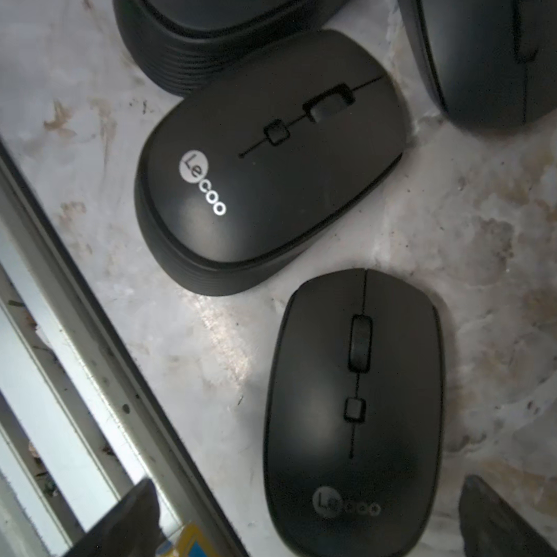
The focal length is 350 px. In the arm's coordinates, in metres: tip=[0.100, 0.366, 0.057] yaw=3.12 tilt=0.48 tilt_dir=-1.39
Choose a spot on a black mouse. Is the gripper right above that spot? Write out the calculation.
Black mouse: pixel (350, 416)
Where the gripper would land: (317, 475)
Gap right in the picture ≈ 0.010 m
Gap up in the picture ≈ 0.017 m
Picture right, in the arm's axes = (cos(yaw), sin(yaw)) = (cos(3.12), sin(3.12)) = (-1.000, 0.022)
Picture up, in the arm's axes = (-sin(yaw), cos(yaw)) = (-0.022, -1.000)
Move = gap right × picture right + gap up × picture up = 0.010 × (-1.000, 0.022) + 0.017 × (-0.022, -1.000) = (-0.010, -0.017) m
Target = tip + move = (0.100, 0.366) + (-0.010, -0.017) = (0.090, 0.349) m
Distance to move = √((-0.010)² + (-0.017)²) = 0.01972 m
Lined up (within 0.02 m)? 0.01972 < 0.02, so yes
